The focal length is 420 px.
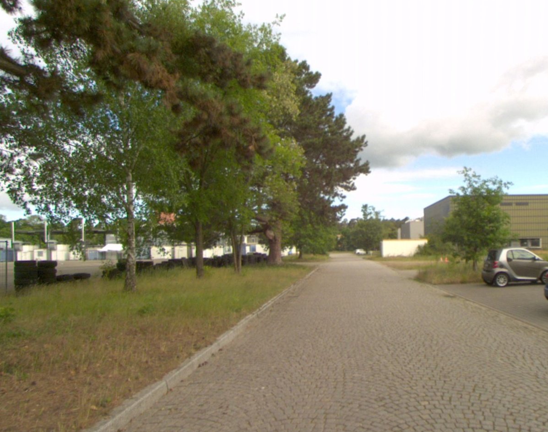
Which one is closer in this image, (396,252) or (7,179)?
(7,179)

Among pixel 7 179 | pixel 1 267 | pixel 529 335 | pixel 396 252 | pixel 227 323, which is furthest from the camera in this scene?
pixel 396 252

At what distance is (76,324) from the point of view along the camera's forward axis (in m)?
8.51

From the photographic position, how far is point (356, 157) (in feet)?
84.2

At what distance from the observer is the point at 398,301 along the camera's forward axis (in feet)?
40.9

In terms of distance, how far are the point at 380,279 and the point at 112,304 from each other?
45.4 ft

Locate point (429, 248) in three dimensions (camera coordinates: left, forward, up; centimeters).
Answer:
(-2168, 5394, -441)

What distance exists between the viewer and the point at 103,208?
44.2 feet

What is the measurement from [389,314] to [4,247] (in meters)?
13.7

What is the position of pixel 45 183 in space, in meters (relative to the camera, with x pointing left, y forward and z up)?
(5.72, 12.32, 0.79)

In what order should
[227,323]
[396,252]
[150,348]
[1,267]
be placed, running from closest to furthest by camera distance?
[150,348] < [227,323] < [1,267] < [396,252]

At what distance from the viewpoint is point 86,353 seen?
20.6ft

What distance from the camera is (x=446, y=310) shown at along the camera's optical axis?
1041 cm

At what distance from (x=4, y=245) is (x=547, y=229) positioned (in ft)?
243

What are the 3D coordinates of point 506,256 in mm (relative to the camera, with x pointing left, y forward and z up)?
(-9312, 15080, -1538)

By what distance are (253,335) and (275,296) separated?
18.2 feet

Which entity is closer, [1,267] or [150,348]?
[150,348]

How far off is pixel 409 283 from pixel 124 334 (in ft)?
47.8

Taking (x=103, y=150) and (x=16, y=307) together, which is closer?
(x=16, y=307)

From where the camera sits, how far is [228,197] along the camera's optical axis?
65.0 ft

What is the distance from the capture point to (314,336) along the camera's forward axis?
8060mm

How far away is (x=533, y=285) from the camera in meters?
15.4

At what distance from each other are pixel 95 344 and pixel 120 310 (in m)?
2.56
